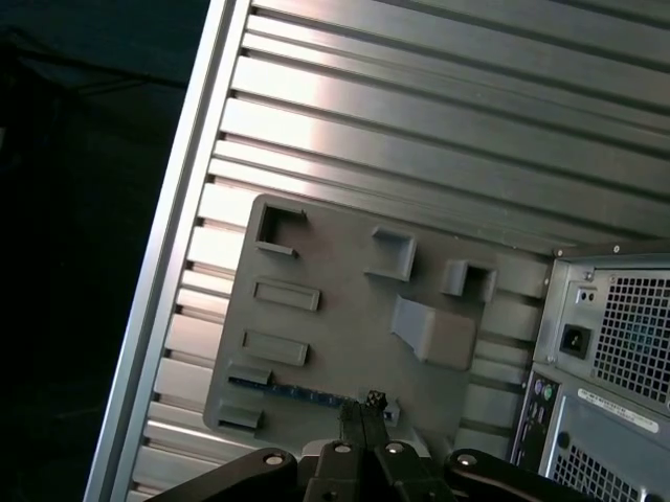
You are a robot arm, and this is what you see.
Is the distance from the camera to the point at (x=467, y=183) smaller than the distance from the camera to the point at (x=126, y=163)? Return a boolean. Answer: true
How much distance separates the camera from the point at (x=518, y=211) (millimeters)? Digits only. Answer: 372
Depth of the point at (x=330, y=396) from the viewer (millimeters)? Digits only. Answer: 352
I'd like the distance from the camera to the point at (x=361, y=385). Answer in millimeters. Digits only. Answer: 357
